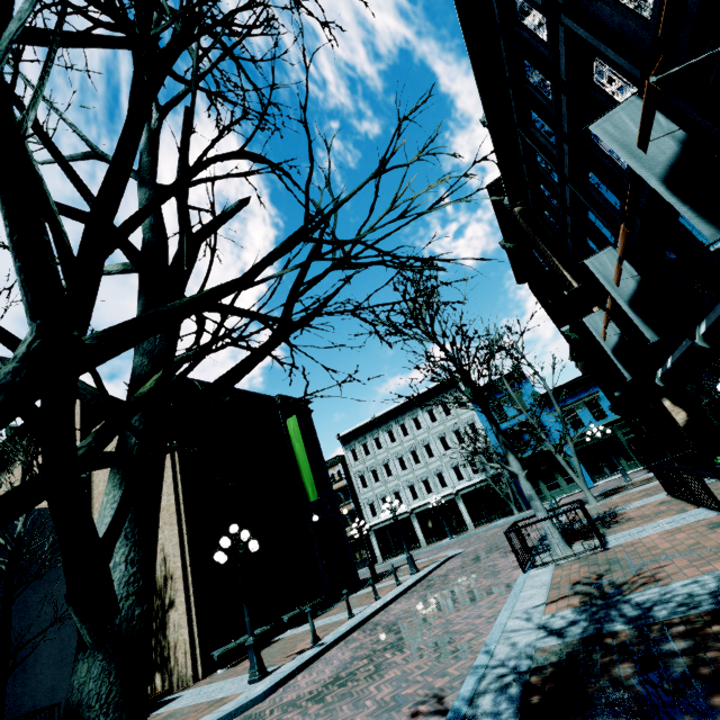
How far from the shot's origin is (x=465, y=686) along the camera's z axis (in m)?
4.57

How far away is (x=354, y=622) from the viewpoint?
11.3 meters

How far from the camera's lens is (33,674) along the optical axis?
43.4ft

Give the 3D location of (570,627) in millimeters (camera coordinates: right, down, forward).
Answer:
(3001, 3801, 5121)

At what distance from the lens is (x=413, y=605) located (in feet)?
37.0

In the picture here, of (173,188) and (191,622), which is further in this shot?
(191,622)

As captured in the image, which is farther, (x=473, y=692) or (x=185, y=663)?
(x=185, y=663)

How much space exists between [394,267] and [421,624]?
31.9ft

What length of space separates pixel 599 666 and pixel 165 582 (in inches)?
576

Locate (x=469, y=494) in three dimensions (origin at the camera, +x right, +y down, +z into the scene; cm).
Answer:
(1016, 1245, 3334)

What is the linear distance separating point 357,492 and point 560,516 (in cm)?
2483

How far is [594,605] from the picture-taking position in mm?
5539

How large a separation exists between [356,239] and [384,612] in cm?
1373

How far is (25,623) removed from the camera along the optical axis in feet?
44.9

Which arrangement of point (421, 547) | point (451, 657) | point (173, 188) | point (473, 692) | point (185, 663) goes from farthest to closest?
point (421, 547) > point (185, 663) > point (451, 657) > point (473, 692) > point (173, 188)

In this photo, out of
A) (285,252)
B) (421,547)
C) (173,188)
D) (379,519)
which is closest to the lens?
(173,188)

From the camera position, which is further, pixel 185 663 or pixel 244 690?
pixel 185 663

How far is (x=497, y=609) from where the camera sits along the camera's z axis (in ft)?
25.3

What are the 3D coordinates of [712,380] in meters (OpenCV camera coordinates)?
(9.93, 0.59, 10.13)

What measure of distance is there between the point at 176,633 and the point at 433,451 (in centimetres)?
2711

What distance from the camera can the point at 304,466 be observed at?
2080cm

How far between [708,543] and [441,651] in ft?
16.8

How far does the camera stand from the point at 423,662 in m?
6.39
